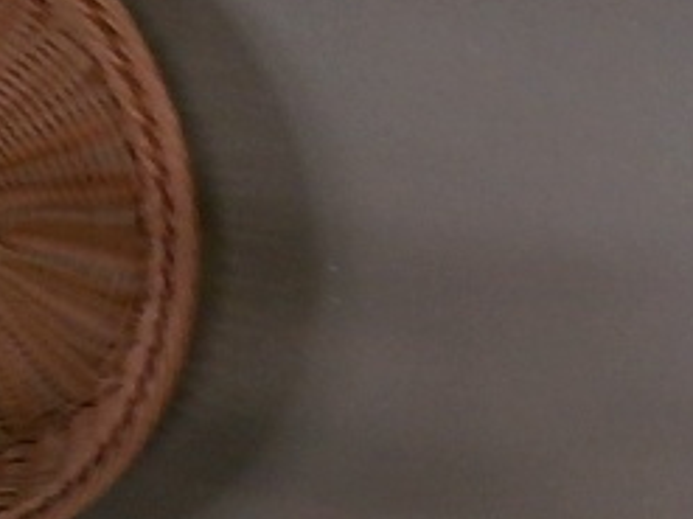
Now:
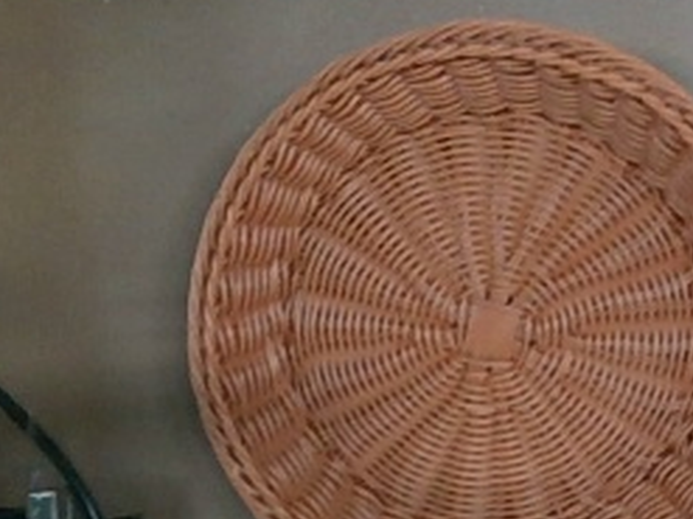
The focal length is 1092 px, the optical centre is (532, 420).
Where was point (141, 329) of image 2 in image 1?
out of view
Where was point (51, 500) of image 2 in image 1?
out of view
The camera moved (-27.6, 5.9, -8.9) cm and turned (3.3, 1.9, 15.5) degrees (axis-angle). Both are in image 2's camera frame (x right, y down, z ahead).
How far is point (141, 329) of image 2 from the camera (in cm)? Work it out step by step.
Same point in image 1: out of view, so can't triangulate
Depth ≈ 58.3 cm
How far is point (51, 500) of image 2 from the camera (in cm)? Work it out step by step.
Same point in image 1: out of view, so can't triangulate
Depth ≈ 52.0 cm
